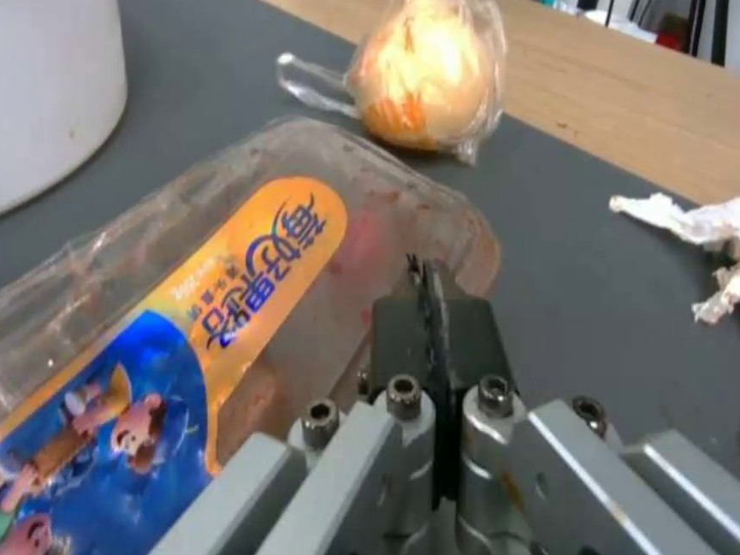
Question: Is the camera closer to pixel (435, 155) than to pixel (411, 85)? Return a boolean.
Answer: false

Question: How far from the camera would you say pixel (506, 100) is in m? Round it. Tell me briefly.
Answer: Depth: 0.31 meters.

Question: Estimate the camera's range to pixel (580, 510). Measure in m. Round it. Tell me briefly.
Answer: Somewhere near 0.07 meters.

